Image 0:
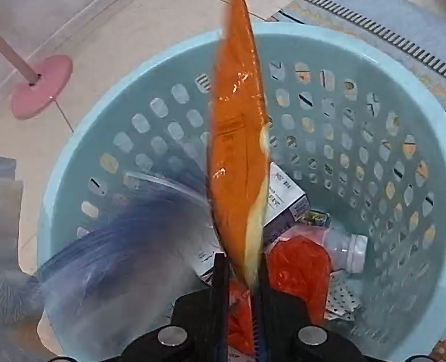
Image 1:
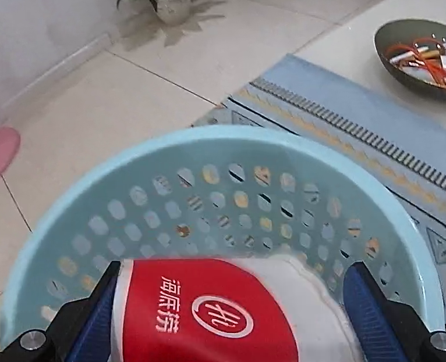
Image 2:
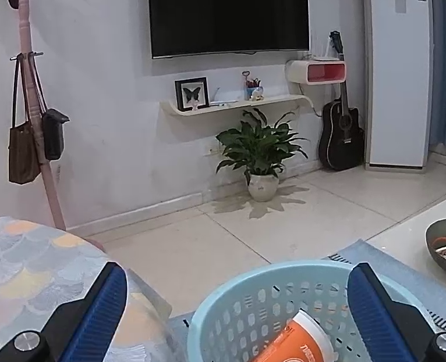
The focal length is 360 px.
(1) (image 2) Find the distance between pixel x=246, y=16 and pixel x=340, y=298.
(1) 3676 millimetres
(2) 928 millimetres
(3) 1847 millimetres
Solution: 3
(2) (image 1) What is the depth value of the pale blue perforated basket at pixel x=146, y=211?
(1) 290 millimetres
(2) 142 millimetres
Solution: 1
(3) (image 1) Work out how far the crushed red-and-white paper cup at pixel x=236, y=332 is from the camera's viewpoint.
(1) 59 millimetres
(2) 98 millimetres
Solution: 2
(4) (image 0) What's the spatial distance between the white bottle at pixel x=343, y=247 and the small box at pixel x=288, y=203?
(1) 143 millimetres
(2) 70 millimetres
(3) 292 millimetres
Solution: 2
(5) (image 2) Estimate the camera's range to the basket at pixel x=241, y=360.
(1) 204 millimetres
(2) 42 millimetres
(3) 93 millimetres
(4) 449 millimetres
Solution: 4
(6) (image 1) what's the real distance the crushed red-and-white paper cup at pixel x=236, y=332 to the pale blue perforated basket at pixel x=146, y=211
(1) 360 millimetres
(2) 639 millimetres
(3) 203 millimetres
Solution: 3
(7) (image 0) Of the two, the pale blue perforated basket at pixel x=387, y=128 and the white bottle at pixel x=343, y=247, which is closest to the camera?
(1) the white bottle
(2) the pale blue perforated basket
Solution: 2
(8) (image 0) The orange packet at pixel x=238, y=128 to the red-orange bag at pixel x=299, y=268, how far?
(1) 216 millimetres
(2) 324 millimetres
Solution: 1
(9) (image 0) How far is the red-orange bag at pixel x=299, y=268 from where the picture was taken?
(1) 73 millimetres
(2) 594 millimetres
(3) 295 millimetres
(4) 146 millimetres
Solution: 3
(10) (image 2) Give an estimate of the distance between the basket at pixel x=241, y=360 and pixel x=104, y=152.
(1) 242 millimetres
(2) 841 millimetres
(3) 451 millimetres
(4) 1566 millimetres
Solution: 4
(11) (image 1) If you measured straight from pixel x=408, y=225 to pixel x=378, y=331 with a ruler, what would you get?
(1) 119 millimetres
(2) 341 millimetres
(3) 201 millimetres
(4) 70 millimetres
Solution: 1
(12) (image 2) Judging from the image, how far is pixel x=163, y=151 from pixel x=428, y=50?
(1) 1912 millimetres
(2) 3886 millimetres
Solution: 1
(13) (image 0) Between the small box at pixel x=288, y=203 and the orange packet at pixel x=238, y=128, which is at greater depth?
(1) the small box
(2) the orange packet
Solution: 1
